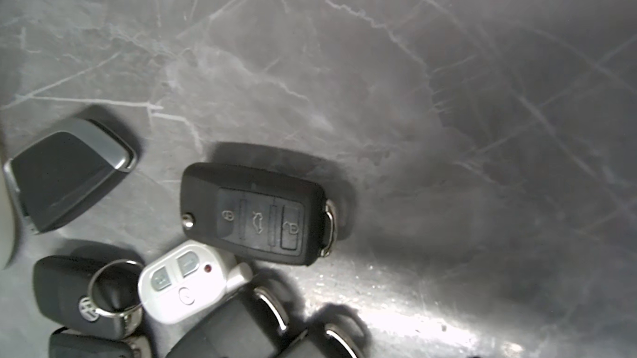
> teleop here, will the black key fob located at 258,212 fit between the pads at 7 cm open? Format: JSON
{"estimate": true}
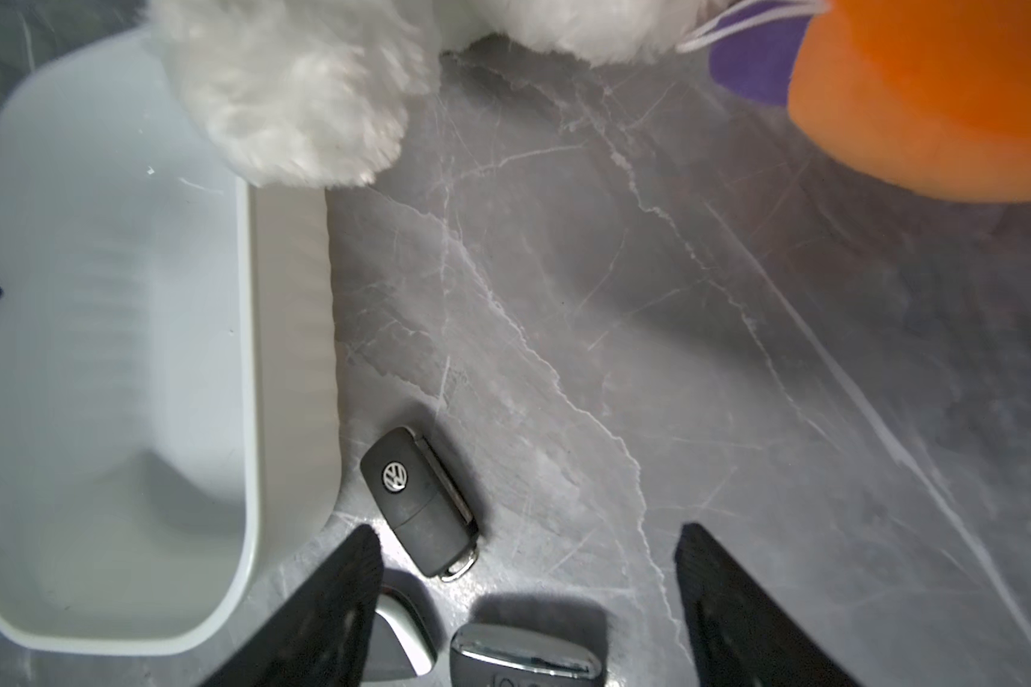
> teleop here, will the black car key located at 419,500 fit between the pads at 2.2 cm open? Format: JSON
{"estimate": false}
